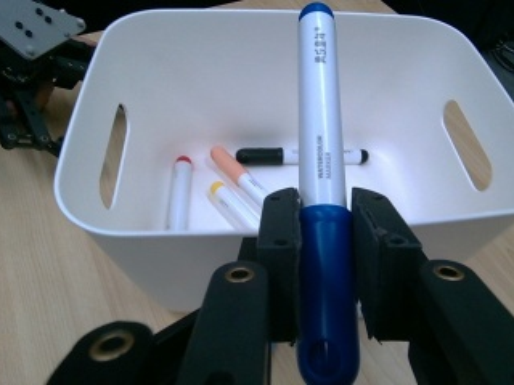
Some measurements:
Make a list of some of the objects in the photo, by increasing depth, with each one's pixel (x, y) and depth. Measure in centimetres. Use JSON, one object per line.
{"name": "red marker", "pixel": [180, 190], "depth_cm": 31.6}
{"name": "yellow marker", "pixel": [219, 191], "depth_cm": 32.3}
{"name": "orange marker", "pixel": [220, 156], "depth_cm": 33.8}
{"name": "black marker", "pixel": [248, 156], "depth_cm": 34.2}

